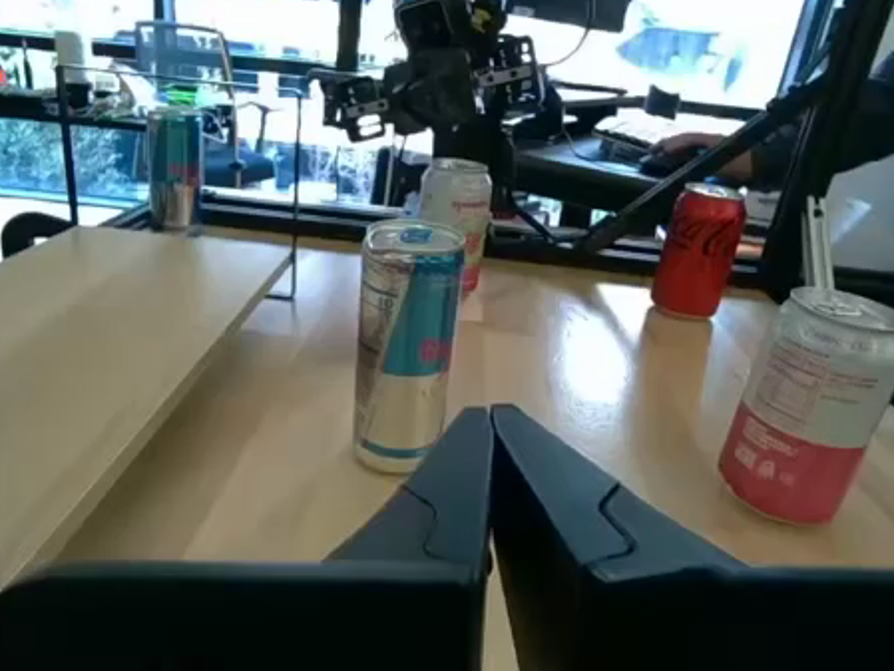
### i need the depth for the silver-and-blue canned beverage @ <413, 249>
About 0.314 m

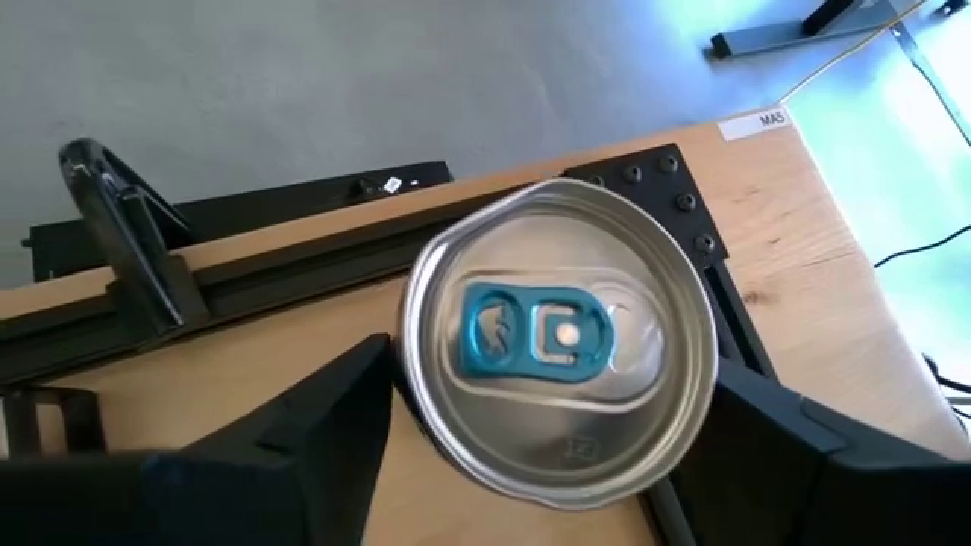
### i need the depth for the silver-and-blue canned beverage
About 0.082 m

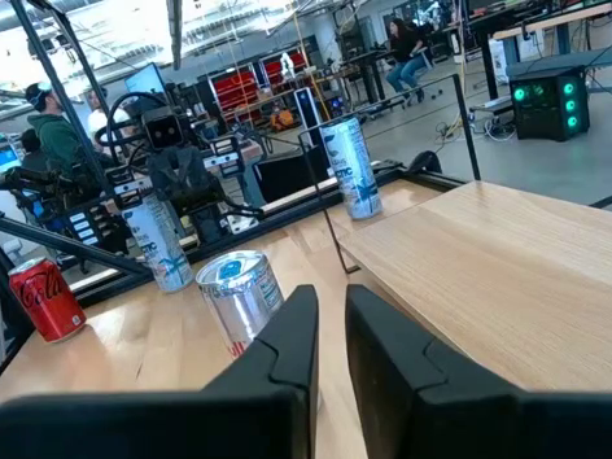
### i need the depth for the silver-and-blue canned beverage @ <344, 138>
About 0.619 m

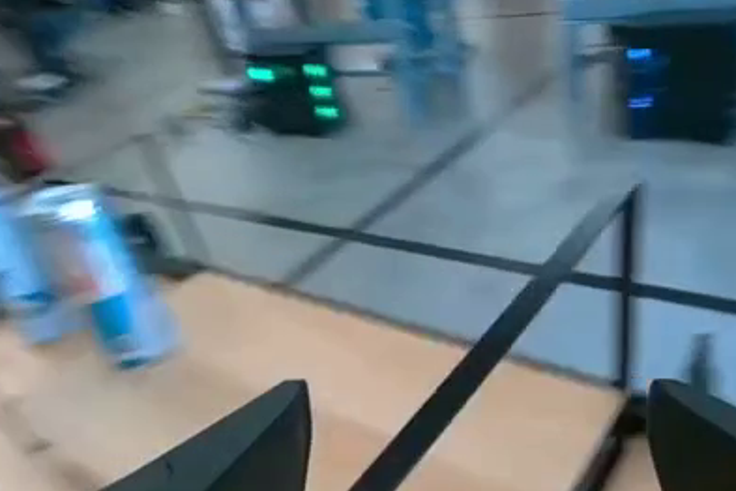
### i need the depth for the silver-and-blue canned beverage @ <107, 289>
About 0.418 m

